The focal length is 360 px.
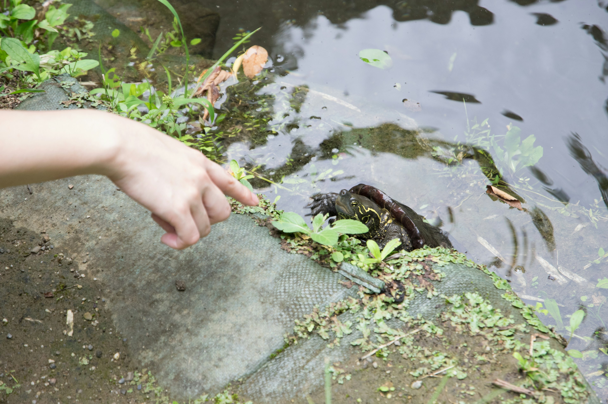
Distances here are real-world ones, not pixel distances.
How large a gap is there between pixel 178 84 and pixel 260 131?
1410mm

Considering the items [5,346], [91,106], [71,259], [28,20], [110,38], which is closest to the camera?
[5,346]

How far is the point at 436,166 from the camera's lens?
393 centimetres

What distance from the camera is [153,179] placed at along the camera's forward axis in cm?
117

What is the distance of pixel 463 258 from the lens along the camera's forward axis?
2.49 meters

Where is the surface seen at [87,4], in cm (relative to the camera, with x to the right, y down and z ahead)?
(-318, -291, 532)

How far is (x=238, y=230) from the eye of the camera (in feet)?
8.03

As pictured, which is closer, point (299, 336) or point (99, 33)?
point (299, 336)

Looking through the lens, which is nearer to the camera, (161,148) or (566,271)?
(161,148)

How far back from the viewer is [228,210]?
137 cm

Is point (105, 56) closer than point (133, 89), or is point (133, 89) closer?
point (133, 89)

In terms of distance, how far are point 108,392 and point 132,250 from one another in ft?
2.69

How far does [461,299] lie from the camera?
6.91 feet

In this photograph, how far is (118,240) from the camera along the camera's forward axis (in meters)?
2.34

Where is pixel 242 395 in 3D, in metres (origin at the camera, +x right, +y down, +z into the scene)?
(-0.31, 0.96, 1.79)

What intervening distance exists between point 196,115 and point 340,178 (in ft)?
5.96

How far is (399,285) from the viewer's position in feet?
7.12

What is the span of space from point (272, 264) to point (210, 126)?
7.63 feet

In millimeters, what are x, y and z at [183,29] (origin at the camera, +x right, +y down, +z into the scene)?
(-1771, -2544, 5328)

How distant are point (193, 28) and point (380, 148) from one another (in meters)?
3.47

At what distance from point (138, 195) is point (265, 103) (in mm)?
3374

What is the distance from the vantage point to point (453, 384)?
68.8 inches

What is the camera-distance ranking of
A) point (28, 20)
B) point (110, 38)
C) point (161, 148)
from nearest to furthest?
point (161, 148)
point (28, 20)
point (110, 38)
